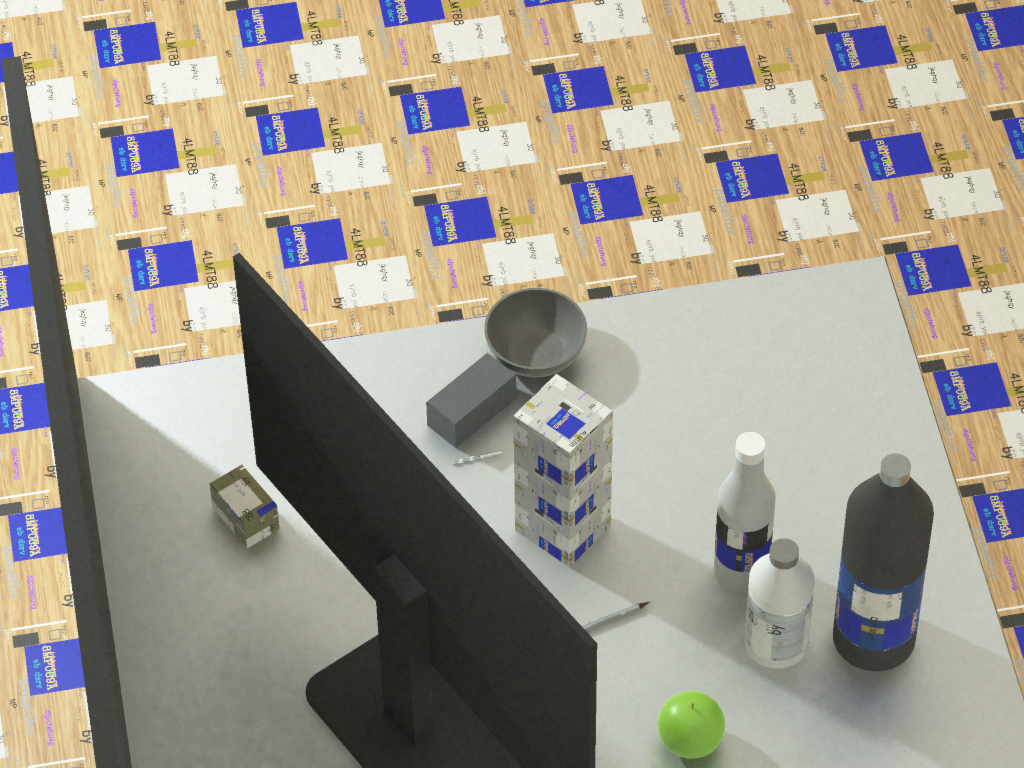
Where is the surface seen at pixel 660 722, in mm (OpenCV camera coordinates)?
(153, 348, 3762)

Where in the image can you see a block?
[471,400]

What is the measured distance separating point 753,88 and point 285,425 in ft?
5.921

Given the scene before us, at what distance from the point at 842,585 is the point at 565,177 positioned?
1.569 m

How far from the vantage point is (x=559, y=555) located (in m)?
3.928

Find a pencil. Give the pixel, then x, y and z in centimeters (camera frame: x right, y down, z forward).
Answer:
[614,616], at (10.9, 24.7, 388.5)

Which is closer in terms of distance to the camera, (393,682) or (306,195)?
(393,682)

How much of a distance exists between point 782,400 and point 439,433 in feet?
1.257

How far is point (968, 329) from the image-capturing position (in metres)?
5.063

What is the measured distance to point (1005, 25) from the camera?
5.401 metres

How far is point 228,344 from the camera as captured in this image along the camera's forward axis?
5.060 meters

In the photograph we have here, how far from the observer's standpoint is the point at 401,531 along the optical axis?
11.670 feet

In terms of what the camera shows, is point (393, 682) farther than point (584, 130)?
No

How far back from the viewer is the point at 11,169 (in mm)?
5254

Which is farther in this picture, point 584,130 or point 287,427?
point 584,130

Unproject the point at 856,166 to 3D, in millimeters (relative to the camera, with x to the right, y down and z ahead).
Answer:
(494, -312, 5241)

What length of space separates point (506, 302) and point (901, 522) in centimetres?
64.1

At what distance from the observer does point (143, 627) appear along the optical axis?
3.891m

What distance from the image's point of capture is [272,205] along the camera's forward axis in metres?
5.209
